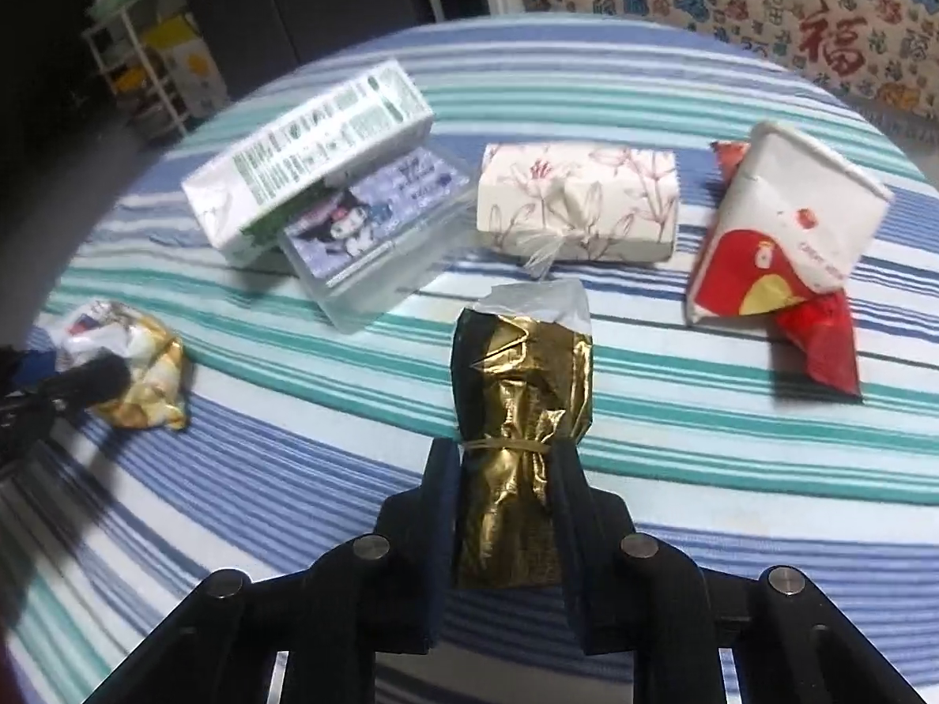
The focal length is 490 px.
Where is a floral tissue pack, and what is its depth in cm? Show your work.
Position in the image: (583, 194)
Opposite edges: (476, 208), (678, 203)
Size in pixels = √((678 - 476)² + (208 - 203)²) = 202 px
True size ≈ 8.2 cm
Depth = focal length × true size / size in pixels = 490 × 8.2 / 202 = 19.9 cm
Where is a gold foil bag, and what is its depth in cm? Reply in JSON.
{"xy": [520, 376], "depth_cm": 12.9}
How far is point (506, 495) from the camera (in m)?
0.112
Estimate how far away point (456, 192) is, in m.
0.199
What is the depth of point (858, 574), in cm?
11.4
